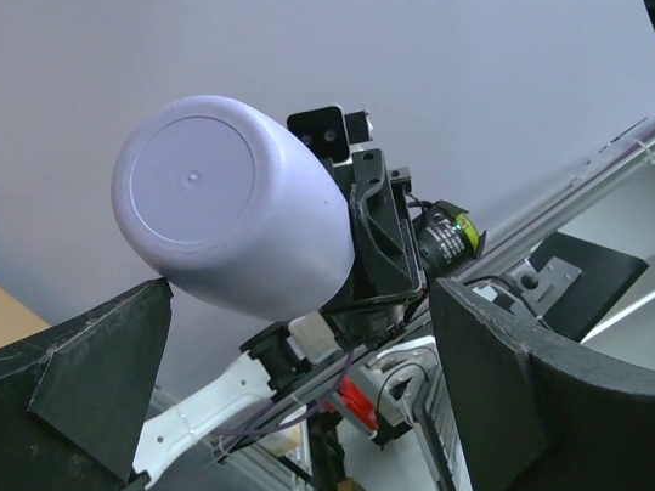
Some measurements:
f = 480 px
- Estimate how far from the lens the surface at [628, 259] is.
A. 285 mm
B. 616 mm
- B. 616 mm
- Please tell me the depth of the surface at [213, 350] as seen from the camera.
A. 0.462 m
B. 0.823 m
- B. 0.823 m
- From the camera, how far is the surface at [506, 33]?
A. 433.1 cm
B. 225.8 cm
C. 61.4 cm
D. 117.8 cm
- C. 61.4 cm
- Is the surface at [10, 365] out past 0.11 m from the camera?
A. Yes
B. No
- B. No
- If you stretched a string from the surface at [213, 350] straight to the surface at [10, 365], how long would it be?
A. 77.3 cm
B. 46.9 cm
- A. 77.3 cm
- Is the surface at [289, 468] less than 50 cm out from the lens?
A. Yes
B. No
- B. No
